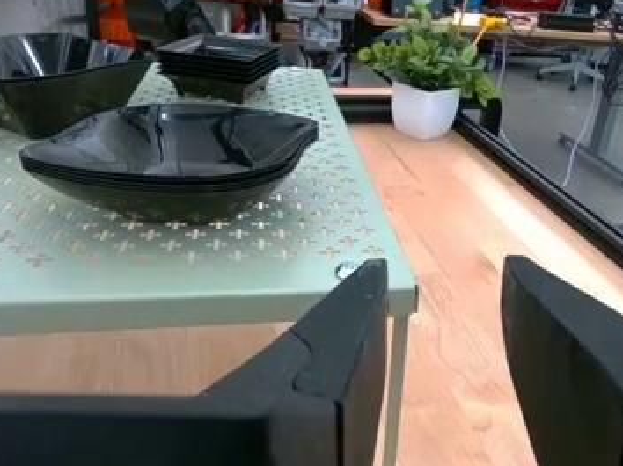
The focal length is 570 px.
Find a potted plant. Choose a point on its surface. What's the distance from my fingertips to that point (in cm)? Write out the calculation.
Where the fingertips would meet: at (441, 278), depth ~ 10.9 cm
Potted plant: at (423, 55), depth ~ 70.6 cm
Forward = object depth - fingertip depth = 70.6 - 10.9 = 59.7 cm
Right of the fingertips ~ 3.6 cm
Down from the fingertips ~ -17.5 cm
Straight-line distance = sqrt(forward**2 + right**2 + down**2) = sqrt(59.7**2 + 3.6**2 + (-17.5)**2) = 62.3 cm
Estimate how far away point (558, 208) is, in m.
0.594
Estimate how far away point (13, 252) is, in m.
0.194
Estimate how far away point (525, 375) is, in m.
0.089
